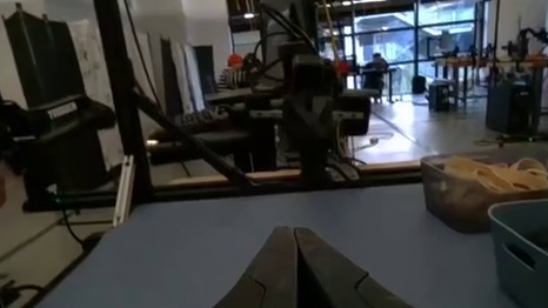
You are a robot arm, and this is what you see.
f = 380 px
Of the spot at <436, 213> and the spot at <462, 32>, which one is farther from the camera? spot at <462, 32>
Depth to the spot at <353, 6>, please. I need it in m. 4.85
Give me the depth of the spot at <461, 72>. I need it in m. 4.94
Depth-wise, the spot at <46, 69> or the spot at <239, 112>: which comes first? spot at <239, 112>
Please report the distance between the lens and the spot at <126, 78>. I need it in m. 0.73
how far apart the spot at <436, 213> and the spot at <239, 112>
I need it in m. 0.71
